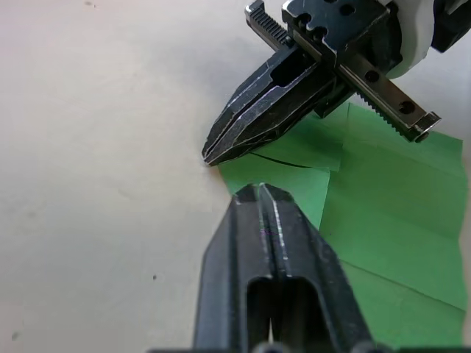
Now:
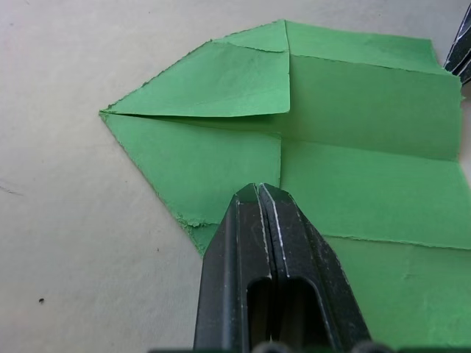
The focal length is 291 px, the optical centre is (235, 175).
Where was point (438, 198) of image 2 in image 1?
[436, 244]
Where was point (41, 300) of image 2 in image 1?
[155, 276]
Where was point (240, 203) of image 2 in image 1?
on the gripper
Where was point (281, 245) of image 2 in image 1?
on the gripper
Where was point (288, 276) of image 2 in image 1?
on the gripper
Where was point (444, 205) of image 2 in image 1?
[440, 249]
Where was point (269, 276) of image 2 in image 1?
on the gripper
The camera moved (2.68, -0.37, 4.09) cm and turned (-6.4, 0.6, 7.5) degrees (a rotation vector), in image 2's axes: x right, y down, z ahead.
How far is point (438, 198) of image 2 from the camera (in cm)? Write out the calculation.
In image 1: (436, 244)
Lens distortion: small
Corrected for the turn = (436, 244) rotated by (6.4, -0.6, -7.5) degrees = (434, 184)
Shift in y = 184 - 198 = -14 px
Pixels from centre = 184 - 175 = 9 px
Depth = (focal length * move down - pixels from centre * move ahead) / shift = (291 * (-0.37) - 9 * 4.09) / (-14) = (-107.67 - 36.81) / (-14) = -144.48 / (-14) = 10.3 cm
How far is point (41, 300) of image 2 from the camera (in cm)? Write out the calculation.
In image 1: (155, 276)
Lens distortion: small
Corrected for the turn = (155, 276) rotated by (6.4, -0.6, -7.5) degrees = (166, 250)
Shift in x = 166 - 41 = 125 px
Pixels from centre = 166 - 235 = -69 px
Depth = (focal length * move right - pixels from centre * move ahead) / shift = (291 * 2.68 - (-69) * 4.09) / 125 = (779.88 - (-282.21)) / 125 = 1062.09 / 125 = 8.5 cm
